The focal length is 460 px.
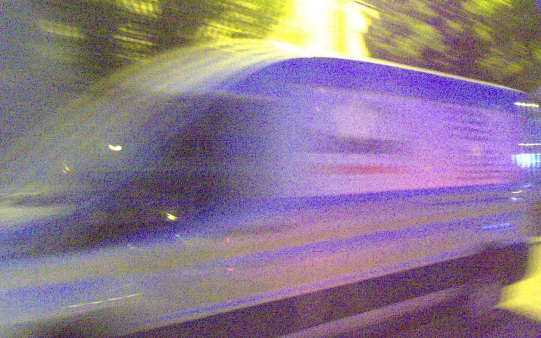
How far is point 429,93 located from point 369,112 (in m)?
0.73

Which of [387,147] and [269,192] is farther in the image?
[387,147]

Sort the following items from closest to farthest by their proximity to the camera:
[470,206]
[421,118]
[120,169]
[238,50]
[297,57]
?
[120,169]
[238,50]
[297,57]
[421,118]
[470,206]

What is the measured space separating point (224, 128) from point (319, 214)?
0.88 m

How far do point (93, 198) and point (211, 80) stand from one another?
3.17 feet

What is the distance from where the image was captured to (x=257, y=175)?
9.49 feet

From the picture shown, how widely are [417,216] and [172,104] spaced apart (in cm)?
214

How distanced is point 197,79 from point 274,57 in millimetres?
583

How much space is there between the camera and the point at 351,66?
11.0ft

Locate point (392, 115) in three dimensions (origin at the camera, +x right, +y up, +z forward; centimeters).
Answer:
(98, 41, 361)

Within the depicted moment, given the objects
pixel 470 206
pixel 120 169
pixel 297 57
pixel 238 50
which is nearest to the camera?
pixel 120 169

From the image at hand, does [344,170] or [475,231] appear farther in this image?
[475,231]

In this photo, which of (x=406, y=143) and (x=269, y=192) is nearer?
(x=269, y=192)

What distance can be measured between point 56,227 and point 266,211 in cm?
119

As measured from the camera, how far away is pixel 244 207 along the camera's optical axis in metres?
2.80

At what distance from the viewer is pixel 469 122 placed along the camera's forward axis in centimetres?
418

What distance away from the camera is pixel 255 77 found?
2.94 metres

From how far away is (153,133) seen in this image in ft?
8.61

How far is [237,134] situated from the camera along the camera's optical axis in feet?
9.33

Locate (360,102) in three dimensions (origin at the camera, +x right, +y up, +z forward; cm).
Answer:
(68, 49, 344)

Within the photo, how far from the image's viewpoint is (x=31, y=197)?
7.69 feet

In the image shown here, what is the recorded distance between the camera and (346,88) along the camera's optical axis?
3346 mm

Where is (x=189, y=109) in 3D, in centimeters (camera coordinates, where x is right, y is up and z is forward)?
(-47, 33, 271)
